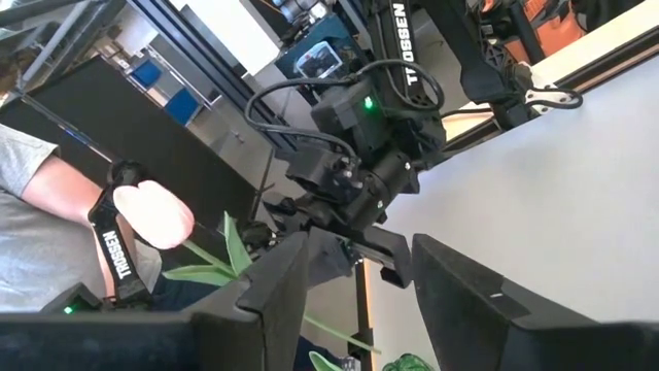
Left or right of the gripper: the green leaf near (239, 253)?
Going by the photo, left.
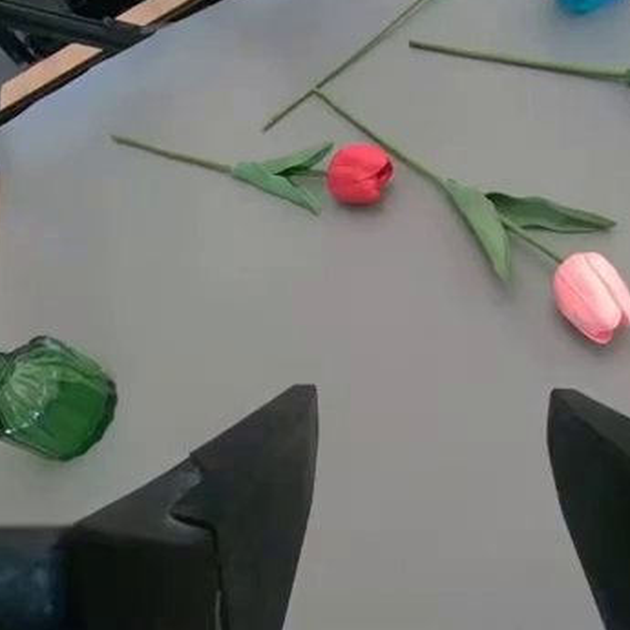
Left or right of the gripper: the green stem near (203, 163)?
Going by the photo, left.
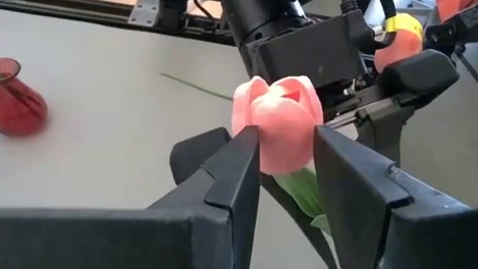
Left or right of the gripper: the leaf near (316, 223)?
Going by the photo, right.
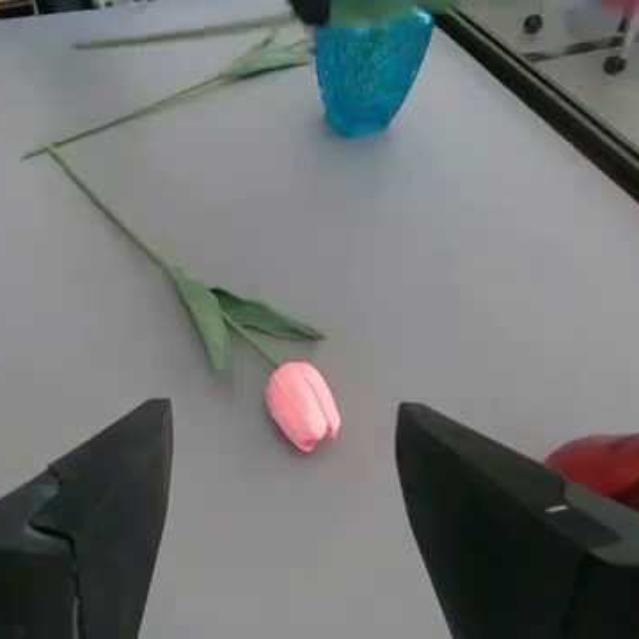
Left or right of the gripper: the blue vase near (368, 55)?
Going by the photo, right.
